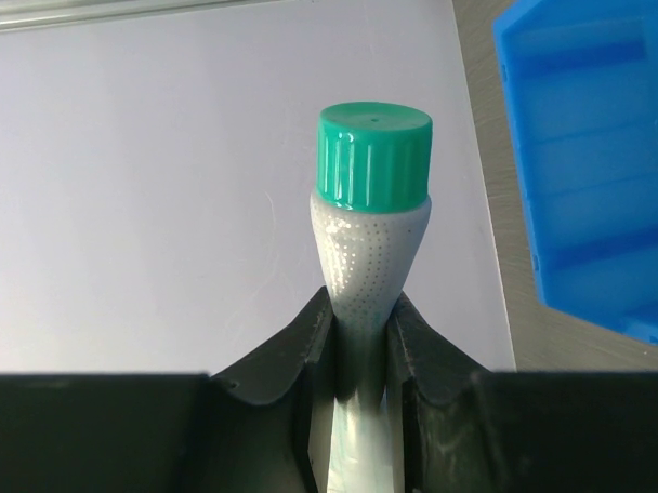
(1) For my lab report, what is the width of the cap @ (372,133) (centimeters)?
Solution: 2.5cm
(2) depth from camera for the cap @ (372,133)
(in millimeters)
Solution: 97mm
